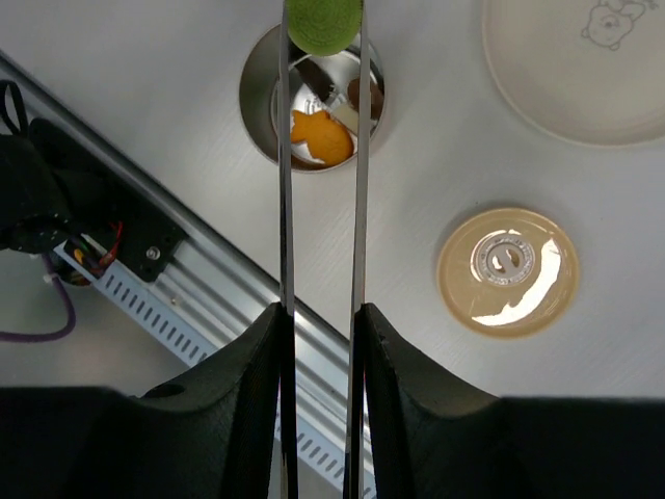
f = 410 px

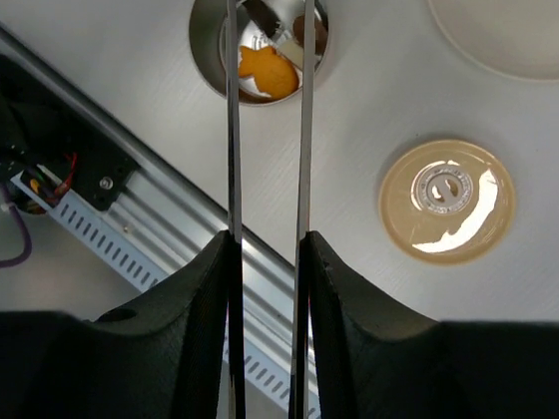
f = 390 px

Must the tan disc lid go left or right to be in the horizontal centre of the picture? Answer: left
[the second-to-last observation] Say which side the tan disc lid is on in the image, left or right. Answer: right
